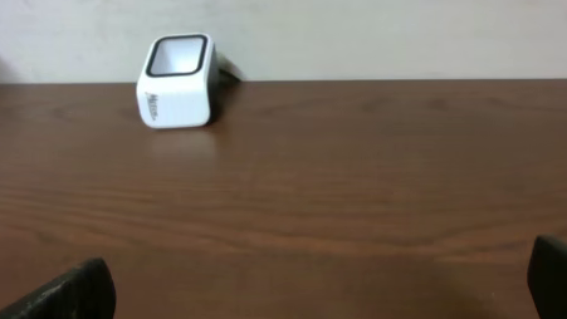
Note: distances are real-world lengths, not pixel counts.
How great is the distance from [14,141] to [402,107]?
494 mm

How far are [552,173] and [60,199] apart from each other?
1.573 feet

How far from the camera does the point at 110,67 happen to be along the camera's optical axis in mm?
666

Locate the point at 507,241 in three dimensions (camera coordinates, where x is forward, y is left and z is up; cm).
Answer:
(31.2, -17.6, -6.5)

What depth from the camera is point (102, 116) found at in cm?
57.4

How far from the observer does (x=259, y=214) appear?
1.216 feet

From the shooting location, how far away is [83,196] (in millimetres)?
420

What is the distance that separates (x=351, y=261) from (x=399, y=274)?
37 millimetres

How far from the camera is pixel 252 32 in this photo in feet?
1.905

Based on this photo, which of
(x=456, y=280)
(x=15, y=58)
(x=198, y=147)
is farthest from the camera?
(x=15, y=58)

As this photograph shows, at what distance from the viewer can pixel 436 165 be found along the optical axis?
1.323 ft

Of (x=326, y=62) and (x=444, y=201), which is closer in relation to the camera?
(x=444, y=201)

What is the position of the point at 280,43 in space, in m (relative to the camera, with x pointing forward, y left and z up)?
(0.583, 0.003, 0.168)

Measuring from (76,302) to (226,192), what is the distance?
12.49 inches

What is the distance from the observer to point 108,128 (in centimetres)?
53.9

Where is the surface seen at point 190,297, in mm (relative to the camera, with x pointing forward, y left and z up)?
(304, 66, -99)

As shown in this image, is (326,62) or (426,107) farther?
(326,62)

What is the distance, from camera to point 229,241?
1.135ft

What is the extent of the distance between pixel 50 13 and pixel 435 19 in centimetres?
56.6

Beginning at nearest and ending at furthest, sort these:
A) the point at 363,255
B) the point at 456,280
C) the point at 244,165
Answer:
1. the point at 456,280
2. the point at 363,255
3. the point at 244,165

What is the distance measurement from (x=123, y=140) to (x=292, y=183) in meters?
0.235

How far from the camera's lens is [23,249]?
0.364m

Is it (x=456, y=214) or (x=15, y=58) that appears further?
(x=15, y=58)
